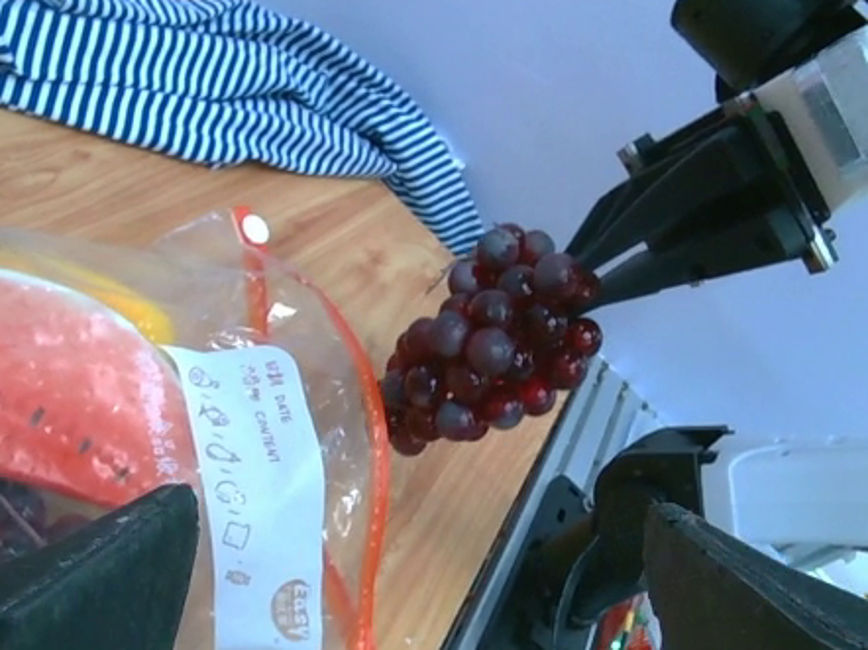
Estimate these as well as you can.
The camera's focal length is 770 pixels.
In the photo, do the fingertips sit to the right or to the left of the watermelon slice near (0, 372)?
right
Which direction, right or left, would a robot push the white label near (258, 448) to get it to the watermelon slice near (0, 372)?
left
